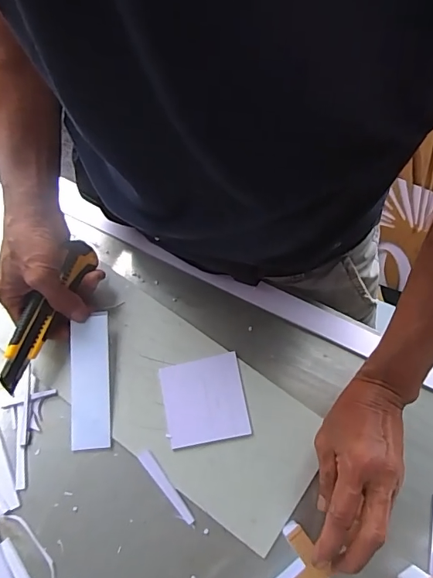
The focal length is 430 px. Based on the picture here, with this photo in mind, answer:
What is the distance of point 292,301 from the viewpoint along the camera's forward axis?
18.85 inches

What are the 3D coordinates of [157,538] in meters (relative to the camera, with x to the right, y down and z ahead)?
(-0.055, 0.236, 0.405)

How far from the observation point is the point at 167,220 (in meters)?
0.371

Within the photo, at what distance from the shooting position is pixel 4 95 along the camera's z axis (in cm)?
39.4

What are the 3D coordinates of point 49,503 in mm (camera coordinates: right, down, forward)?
(-159, 205, 419)

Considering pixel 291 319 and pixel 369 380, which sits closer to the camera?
pixel 369 380

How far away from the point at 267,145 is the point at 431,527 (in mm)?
379

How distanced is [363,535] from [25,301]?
0.369 metres

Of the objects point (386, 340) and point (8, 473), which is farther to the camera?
point (8, 473)

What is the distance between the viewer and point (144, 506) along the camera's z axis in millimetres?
413

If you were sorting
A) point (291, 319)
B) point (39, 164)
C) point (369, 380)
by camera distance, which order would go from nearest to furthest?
1. point (369, 380)
2. point (39, 164)
3. point (291, 319)

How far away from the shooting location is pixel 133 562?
39.8 cm

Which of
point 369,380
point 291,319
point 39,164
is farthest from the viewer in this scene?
point 291,319

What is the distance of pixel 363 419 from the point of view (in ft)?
1.177

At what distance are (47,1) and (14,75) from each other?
189 millimetres

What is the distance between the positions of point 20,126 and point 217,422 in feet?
1.089

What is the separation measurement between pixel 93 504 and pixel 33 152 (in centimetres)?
33.6

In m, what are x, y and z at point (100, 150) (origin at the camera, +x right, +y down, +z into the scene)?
(-0.078, -0.094, 0.304)

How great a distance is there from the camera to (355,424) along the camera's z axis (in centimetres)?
35.5

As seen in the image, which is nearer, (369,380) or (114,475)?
(369,380)

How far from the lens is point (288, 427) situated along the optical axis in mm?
424

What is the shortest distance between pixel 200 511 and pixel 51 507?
142mm

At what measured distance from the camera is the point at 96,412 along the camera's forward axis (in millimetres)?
438
